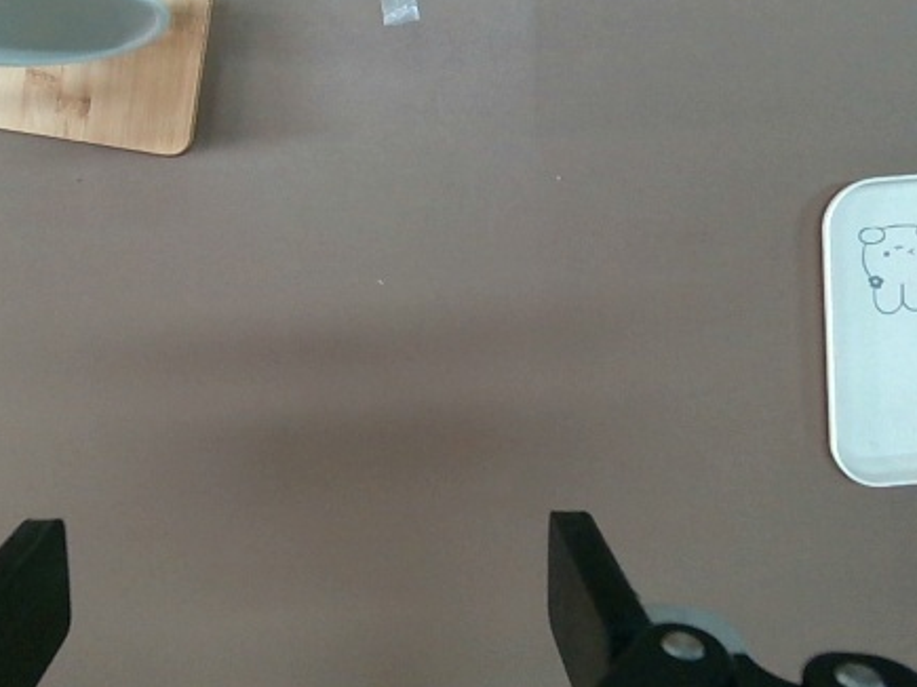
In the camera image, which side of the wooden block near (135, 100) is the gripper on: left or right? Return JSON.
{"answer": "right"}

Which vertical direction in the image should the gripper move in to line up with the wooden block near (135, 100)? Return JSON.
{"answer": "up"}

